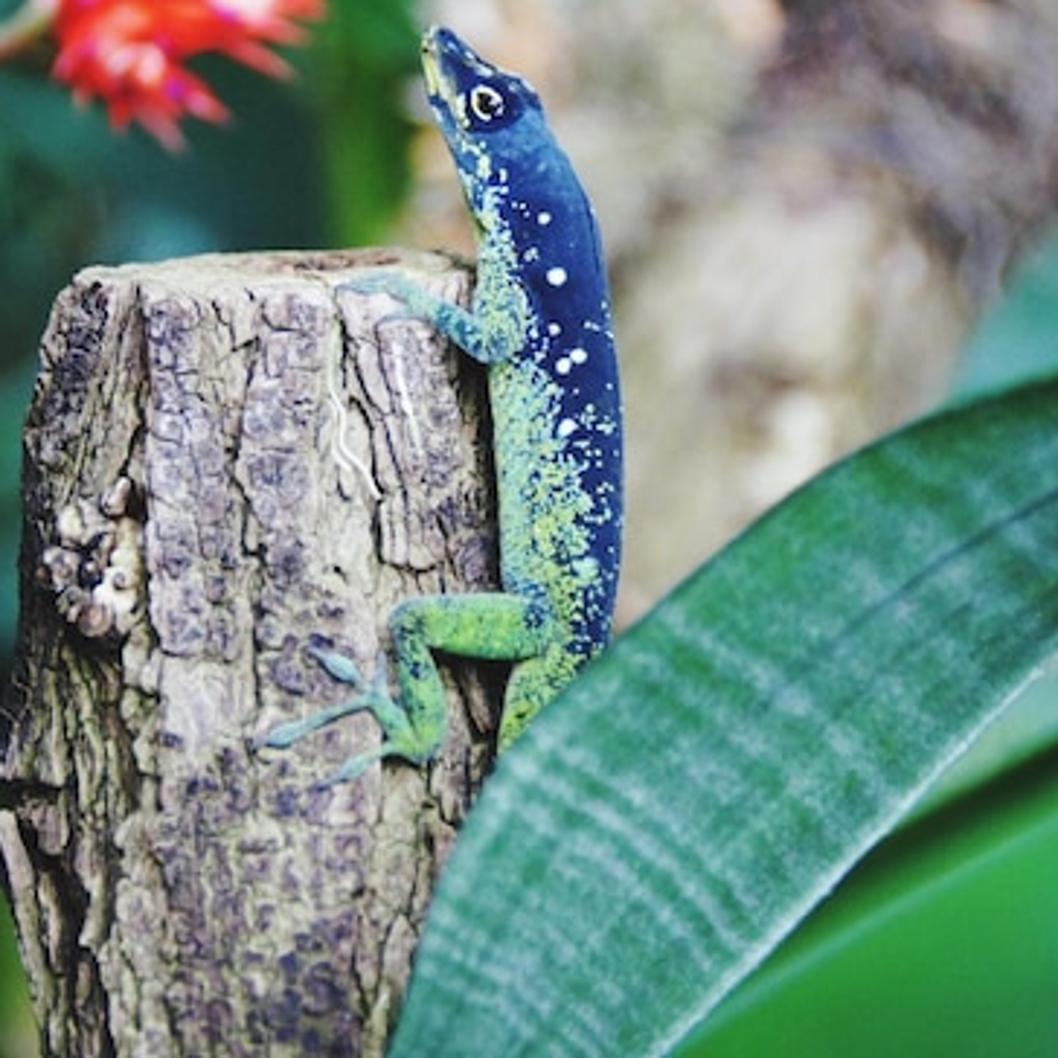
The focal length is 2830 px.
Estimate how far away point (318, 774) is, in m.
0.271
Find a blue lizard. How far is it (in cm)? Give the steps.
Position in the image: (527, 422)
Endpoints: (498, 742), (533, 91)
Apparent span = sqrt((533 - 498)^2 + (742 - 91)^2) = 652 px
Real span: about 7.1 cm
Distance = focal length * real span / apparent span = 2830 * 7.1 / 652 = 30.8 cm
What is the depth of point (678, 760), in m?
0.241
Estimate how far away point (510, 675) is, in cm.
29.7
